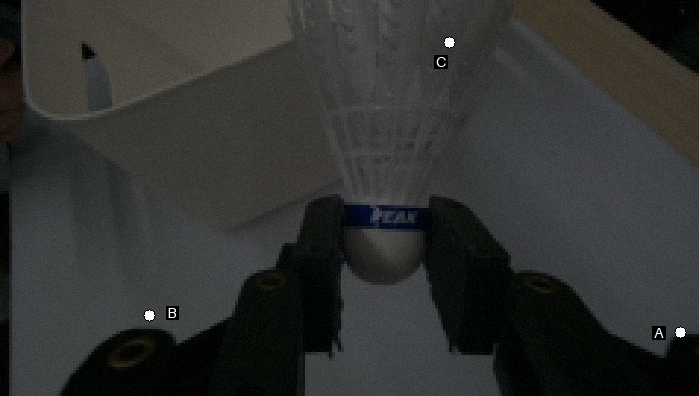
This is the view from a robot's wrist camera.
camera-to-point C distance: 6.8 cm.
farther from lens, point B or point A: Point B.
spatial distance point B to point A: 34.6 cm.
